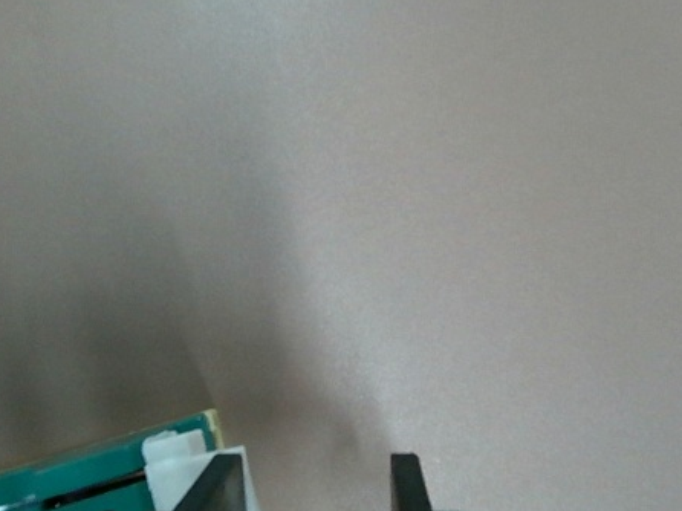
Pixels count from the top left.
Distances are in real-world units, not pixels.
The vector from point x=152, y=367 to point x=12, y=337 has a length of 5.0 centimetres.
The distance between the lens and point x=60, y=182 is 22.2 centimetres.
Along the camera's viewing axis, point x=372, y=372 is 22.0 centimetres out.
Point x=152, y=367 is at a depth of 21.2 centimetres.
